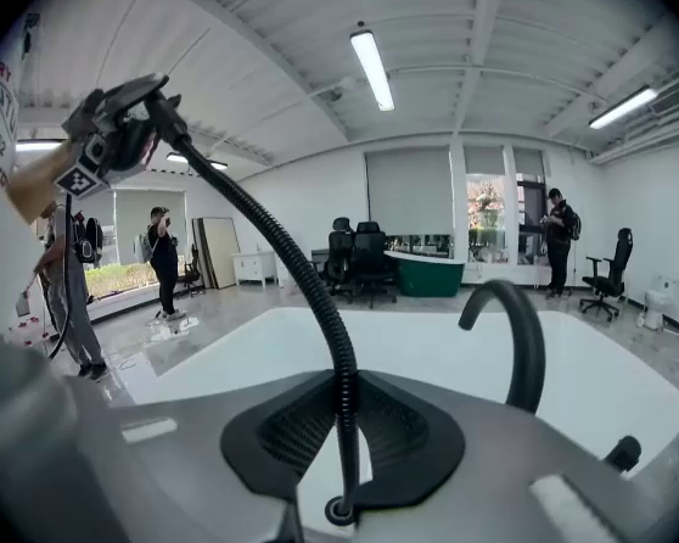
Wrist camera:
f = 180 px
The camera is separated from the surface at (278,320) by 0.8 m.
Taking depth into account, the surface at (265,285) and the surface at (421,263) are 3.2 m apart.
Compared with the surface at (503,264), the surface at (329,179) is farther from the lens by 1.0 m.
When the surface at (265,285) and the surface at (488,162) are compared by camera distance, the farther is the surface at (265,285).
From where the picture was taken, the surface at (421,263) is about 2.4 m away.
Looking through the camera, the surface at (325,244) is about 3.7 m away.
